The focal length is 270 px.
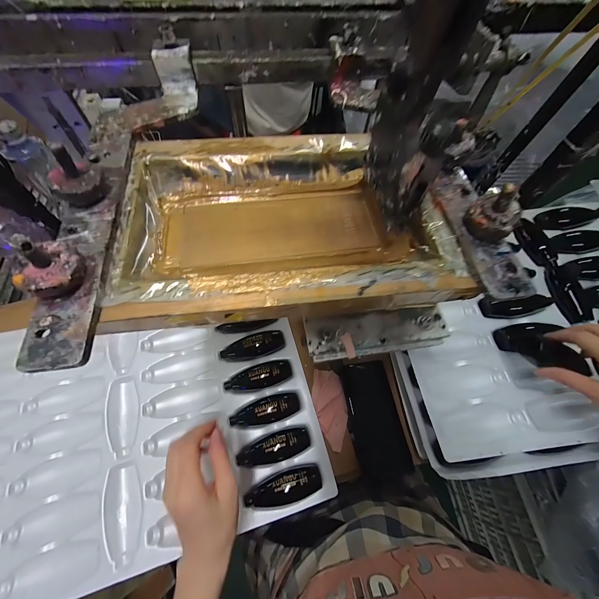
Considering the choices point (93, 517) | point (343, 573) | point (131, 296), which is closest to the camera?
point (131, 296)

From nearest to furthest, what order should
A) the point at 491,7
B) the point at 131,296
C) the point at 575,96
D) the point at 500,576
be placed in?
the point at 131,296 < the point at 500,576 < the point at 491,7 < the point at 575,96

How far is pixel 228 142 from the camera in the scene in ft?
0.737

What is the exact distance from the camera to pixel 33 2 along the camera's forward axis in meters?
0.226

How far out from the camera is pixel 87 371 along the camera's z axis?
409 mm

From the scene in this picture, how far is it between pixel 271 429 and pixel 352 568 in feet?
0.597

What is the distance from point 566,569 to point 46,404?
1.096 meters

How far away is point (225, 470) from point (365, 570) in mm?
154

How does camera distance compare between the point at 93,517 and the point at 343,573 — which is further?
the point at 93,517

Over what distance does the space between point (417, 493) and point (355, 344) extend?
0.419 metres

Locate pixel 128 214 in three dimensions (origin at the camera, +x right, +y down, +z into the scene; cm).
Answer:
(-12.0, -6.0, 18.8)

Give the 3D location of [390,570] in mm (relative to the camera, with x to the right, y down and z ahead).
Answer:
(79, 238, 233)

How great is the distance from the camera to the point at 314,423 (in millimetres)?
397

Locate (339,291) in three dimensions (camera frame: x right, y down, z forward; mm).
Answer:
(25, -5, 165)

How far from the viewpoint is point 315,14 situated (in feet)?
0.828

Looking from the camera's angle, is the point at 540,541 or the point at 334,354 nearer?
the point at 334,354

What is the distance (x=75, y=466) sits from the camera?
0.359 metres

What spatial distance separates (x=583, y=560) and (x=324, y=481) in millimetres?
687

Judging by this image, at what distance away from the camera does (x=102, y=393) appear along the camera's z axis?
0.399m

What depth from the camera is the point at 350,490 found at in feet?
1.411

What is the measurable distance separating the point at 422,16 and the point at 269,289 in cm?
15.3

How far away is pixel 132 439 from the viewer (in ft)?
1.230

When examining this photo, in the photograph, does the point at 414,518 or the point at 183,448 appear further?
the point at 414,518
